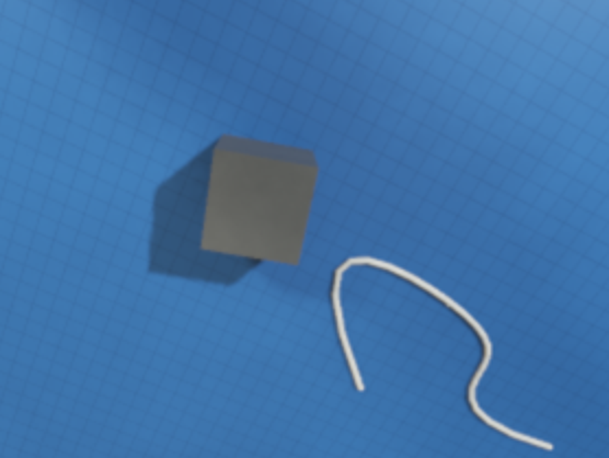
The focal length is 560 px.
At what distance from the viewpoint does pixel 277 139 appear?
0.311 m

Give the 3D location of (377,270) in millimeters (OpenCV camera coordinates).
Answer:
(43, 26, 336)

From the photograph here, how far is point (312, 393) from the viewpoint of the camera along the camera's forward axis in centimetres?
35.8

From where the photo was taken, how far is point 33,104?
0.983 feet

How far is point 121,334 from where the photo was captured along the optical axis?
13.37 inches

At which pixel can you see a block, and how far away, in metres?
(259, 198), 0.270 metres

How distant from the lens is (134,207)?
31.8cm

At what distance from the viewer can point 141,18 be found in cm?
29.1

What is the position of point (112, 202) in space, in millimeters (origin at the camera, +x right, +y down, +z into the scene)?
(-108, -13, 316)

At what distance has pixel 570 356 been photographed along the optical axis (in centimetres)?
35.8

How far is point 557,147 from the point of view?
32.0cm
